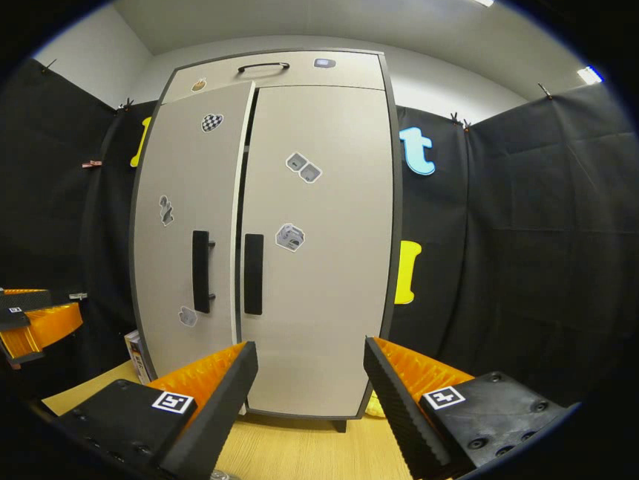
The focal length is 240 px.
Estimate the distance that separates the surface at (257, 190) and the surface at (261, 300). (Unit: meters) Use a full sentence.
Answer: In the real scene, the surface at (257, 190) and the surface at (261, 300) are separated by 0.199 meters, point to point.
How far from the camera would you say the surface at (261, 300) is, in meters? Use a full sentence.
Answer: The z-distance from the camera to the surface at (261, 300) is 0.361 meters.
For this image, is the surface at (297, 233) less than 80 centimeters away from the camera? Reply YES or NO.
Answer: YES
